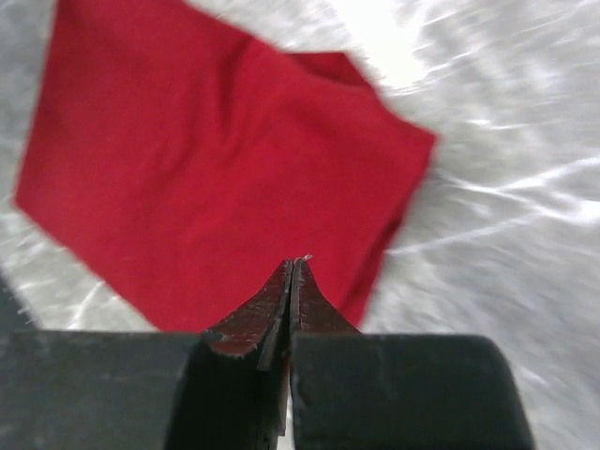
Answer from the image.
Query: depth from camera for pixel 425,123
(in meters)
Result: Close to 0.213 meters.
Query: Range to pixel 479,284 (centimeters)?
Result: That's 22.1 centimeters.
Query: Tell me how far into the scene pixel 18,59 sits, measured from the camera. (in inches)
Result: Somewhere near 11.8 inches.
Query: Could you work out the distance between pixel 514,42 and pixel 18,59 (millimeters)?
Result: I'd say 366 millimeters.
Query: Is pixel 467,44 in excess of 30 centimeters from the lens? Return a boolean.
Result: False
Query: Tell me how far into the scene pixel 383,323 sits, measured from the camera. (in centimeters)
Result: Approximately 24.5 centimeters.
